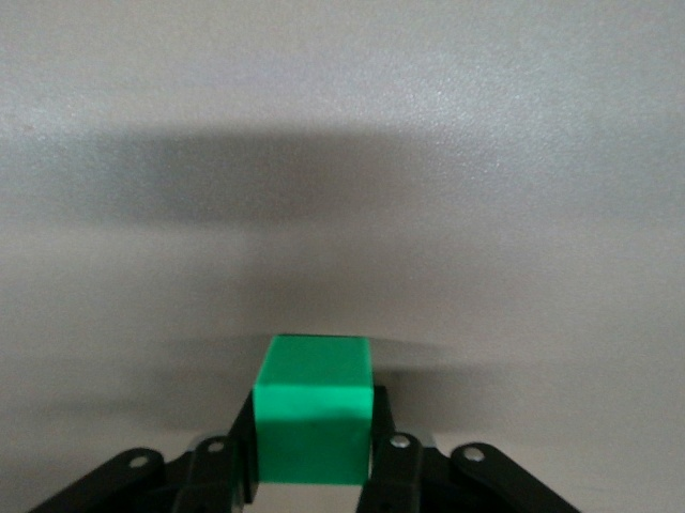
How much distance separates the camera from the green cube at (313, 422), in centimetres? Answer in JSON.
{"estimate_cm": 12.6}
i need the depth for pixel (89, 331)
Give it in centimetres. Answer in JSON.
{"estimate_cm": 15.6}
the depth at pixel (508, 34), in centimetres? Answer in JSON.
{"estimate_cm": 12.3}
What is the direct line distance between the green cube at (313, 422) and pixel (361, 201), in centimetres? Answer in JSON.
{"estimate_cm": 7.2}
